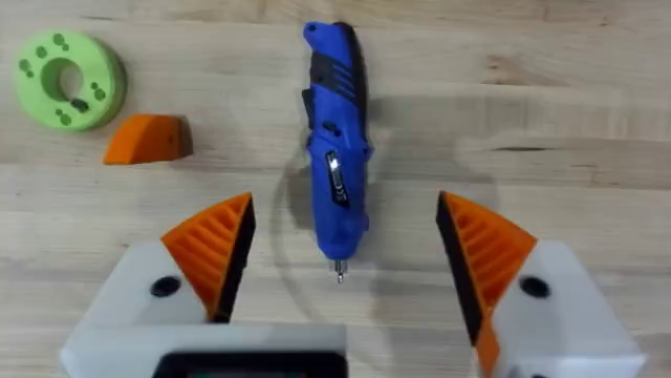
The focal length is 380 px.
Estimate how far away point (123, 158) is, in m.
0.275
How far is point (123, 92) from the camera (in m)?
0.353
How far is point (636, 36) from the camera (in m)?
0.344
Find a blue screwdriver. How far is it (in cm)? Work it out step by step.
Pixel: (337, 95)
Edge pixels: (329, 24), (347, 259)
Span in pixels = √((347 − 329)² + (259 − 24)²) = 236 px
Real span ≈ 19.8 cm
Depth = focal length × real span / span in pixels = 380 × 19.8 / 236 = 31.9 cm
